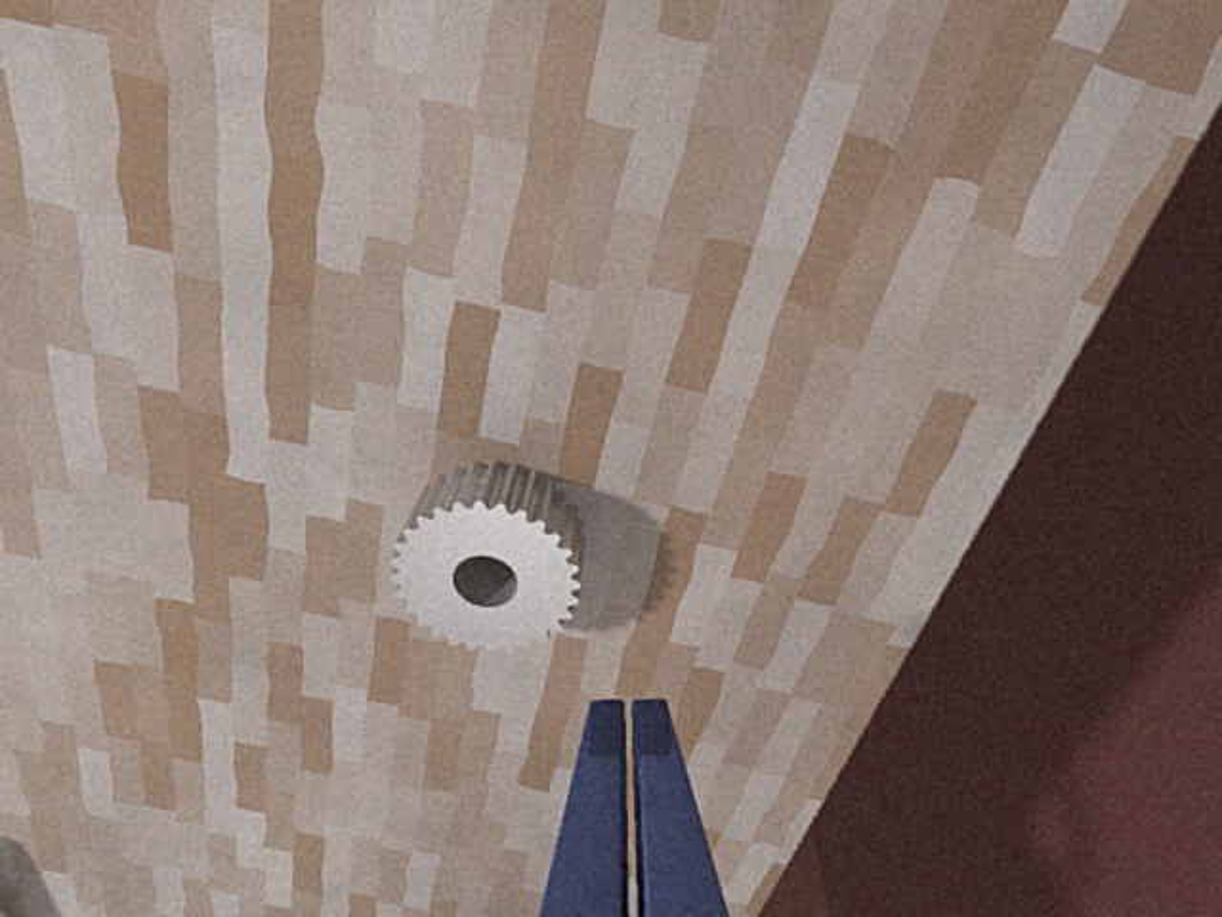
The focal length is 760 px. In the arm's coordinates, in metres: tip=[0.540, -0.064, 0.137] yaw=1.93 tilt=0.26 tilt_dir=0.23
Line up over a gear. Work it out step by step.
Gear: at (485, 585)
Spot straight below the gripper: (632, 539)
Gap right in the picture ≈ -0.034 m
Gap up in the picture ≈ -0.006 m
Picture right, in the arm's axes = (cos(yaw), sin(yaw)) = (cos(1.93), sin(1.93)) = (-0.352, 0.936)
Picture up, in the arm's axes = (-sin(yaw), cos(yaw)) = (-0.936, -0.352)
Move = gap right · picture right + gap up · picture up = -0.034 · (-0.352, 0.936) + (-0.006) · (-0.936, -0.352) = (0.018, -0.030) m
Target = tip + move = (0.540, -0.064) + (0.018, -0.030) = (0.558, -0.094) m
Distance to move = √(0.018² + (-0.030)²) = 0.035 m
Lined up already (within 0.02 m)? 0.035 ≥ 0.02, so no
